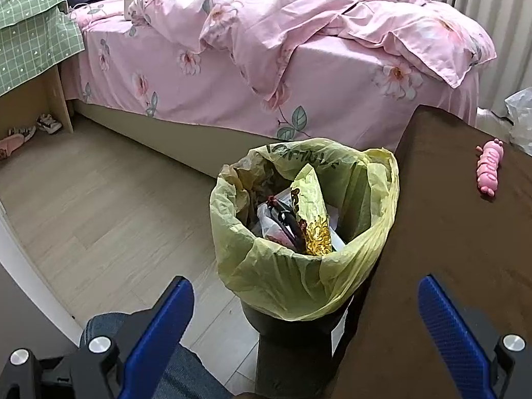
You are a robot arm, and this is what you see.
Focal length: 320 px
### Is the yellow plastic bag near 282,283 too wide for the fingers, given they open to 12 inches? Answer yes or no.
no

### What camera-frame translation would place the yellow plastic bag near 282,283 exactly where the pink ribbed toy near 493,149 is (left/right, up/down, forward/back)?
right: 13.4 inches, up: 6.7 inches, forward: 5.3 inches

